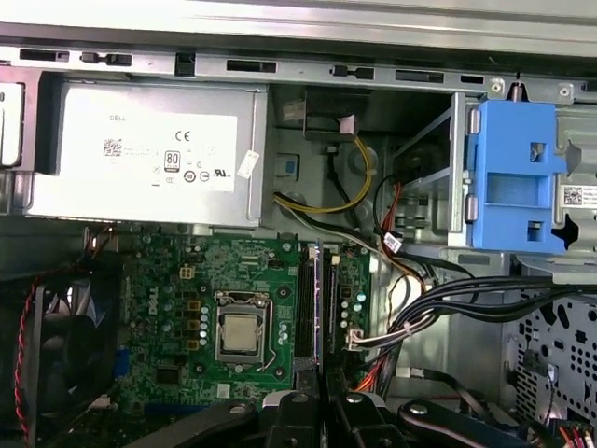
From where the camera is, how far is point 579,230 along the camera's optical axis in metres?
0.200

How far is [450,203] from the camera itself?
0.205 meters

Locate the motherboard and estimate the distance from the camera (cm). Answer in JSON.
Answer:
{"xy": [178, 271], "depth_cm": 34.5}

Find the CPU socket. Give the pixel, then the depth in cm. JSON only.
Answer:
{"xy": [241, 336], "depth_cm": 34.0}

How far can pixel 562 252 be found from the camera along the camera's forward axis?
0.643 feet

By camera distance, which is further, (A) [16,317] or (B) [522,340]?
(B) [522,340]

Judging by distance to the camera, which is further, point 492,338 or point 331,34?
point 492,338

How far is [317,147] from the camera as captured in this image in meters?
0.360

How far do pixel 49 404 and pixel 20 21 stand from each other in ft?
0.715

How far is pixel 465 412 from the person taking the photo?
33.7 centimetres

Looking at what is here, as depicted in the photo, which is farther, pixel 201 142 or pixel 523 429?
pixel 523 429

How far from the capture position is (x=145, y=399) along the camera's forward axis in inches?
13.48

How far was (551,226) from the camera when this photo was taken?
196 mm

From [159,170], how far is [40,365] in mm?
129

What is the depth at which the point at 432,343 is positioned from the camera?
36.2 cm

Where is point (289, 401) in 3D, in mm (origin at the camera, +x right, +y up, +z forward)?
(-2, -51, 108)

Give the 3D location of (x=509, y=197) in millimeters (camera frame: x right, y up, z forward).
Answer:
(116, 17, 201)

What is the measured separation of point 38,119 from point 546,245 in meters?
0.280

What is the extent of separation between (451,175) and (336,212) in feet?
0.449
